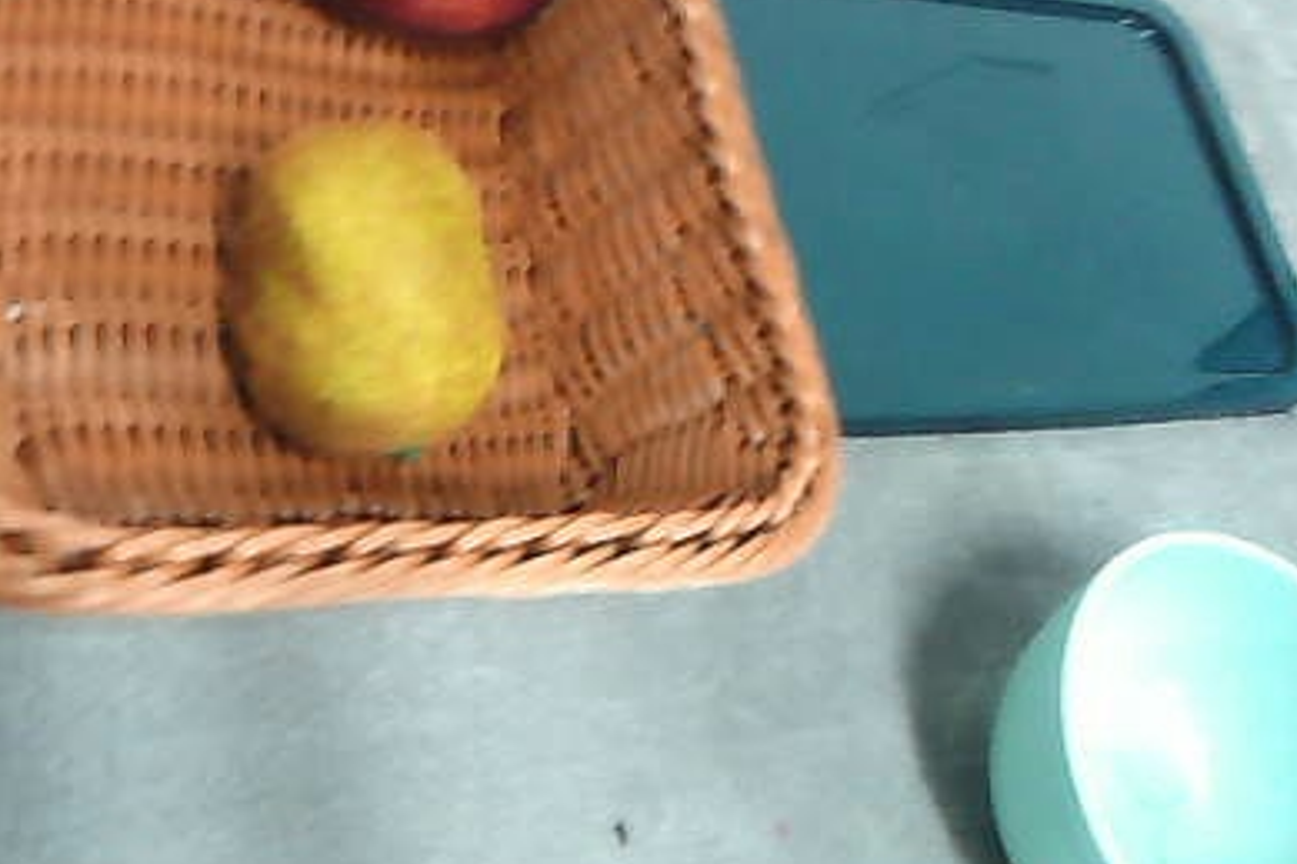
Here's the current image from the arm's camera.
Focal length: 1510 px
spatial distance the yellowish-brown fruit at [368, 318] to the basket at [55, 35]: 116 mm
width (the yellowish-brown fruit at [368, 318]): 54 mm
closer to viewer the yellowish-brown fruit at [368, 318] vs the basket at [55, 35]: the yellowish-brown fruit
